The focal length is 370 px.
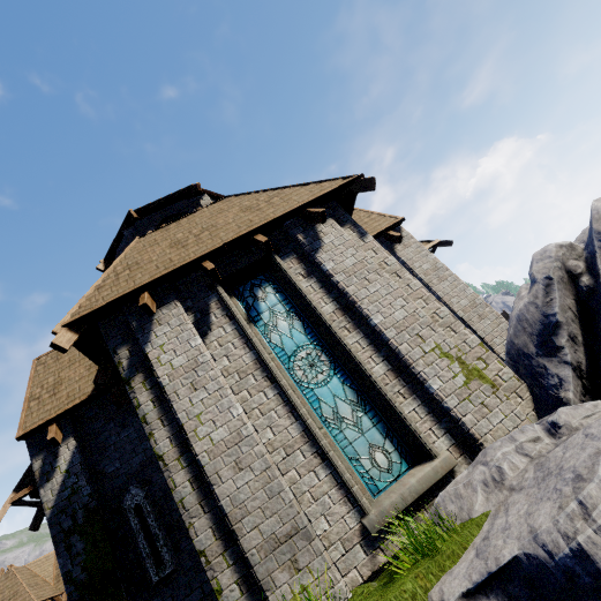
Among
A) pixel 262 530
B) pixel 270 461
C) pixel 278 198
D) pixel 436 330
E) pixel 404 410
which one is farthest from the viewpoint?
pixel 278 198

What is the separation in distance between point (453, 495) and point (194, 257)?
5.84 meters

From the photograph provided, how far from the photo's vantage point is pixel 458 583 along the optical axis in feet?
13.5

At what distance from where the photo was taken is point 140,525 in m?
7.93

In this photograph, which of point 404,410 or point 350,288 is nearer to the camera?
point 404,410

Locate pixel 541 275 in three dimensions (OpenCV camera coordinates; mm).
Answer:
(4389, -483, 7134)

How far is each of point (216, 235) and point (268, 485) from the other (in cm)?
511

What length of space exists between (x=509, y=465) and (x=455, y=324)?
2.84 metres

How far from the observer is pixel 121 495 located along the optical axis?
825 cm

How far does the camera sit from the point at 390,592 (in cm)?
450

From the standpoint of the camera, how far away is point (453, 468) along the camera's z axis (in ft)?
20.1

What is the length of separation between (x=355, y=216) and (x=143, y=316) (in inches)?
344

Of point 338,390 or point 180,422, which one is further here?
point 338,390

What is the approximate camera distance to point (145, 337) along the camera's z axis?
6727 millimetres

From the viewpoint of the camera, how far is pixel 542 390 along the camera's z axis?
6567 millimetres

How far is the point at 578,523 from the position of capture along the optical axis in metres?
3.51

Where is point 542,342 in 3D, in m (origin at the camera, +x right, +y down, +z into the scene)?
(4.16, 0.70, 6.77)

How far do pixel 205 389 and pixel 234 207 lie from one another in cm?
534

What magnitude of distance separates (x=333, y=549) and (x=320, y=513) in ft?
1.54

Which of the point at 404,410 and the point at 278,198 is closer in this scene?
the point at 404,410

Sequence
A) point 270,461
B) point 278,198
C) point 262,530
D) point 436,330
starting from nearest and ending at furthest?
point 262,530
point 270,461
point 436,330
point 278,198

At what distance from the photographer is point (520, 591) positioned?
3745 mm

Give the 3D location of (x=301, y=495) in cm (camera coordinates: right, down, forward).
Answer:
(-1, 299, 581)
